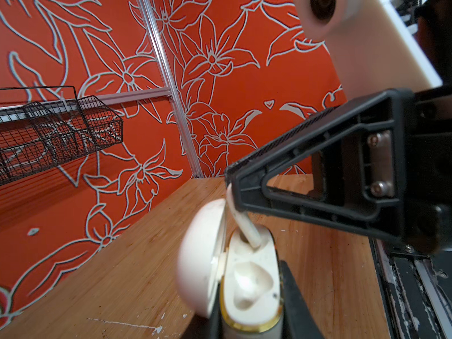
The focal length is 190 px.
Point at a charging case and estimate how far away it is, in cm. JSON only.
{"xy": [238, 266], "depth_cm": 7.1}
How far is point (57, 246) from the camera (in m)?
0.49
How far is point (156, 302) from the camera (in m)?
0.37
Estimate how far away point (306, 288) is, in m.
0.32
